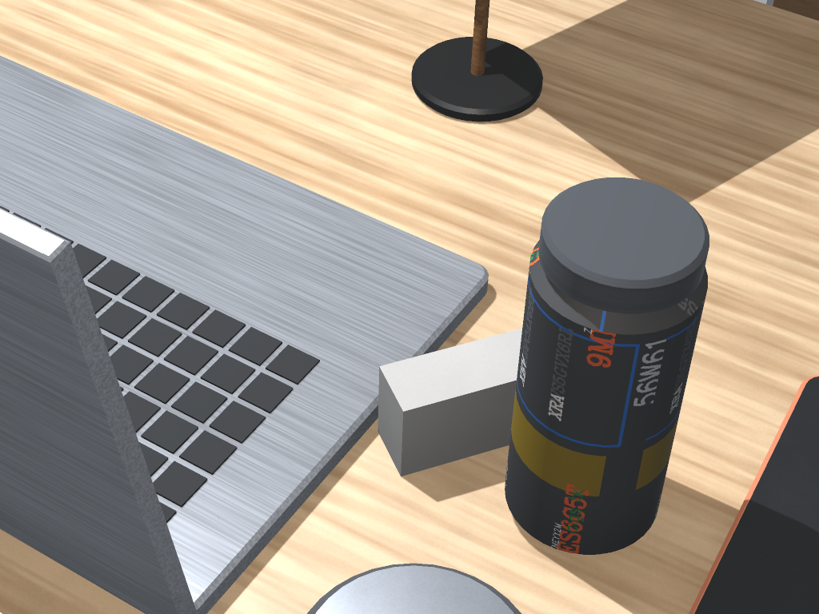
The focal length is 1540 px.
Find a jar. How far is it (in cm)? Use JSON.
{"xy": [604, 361], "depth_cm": 50.6}
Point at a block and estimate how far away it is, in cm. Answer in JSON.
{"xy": [449, 402], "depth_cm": 59.0}
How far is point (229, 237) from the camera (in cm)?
69.2
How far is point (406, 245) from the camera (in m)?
0.69
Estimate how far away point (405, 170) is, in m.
0.75
